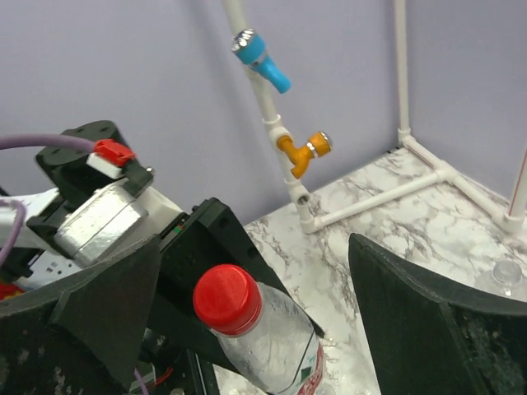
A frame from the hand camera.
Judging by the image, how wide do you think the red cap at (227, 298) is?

Approx. 33 mm.

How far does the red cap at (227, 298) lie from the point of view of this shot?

Approx. 146 mm.

